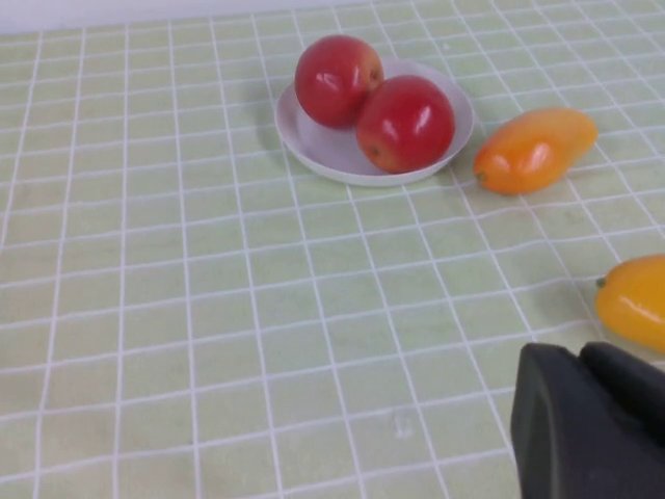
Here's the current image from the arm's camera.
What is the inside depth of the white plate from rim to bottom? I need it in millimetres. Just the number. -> 15
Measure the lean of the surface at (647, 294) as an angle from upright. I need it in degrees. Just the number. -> 61
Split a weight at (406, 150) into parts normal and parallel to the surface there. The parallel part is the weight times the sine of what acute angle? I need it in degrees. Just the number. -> 80
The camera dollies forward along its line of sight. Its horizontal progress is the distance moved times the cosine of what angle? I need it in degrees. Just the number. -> 48
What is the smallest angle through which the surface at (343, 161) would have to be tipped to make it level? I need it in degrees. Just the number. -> 1
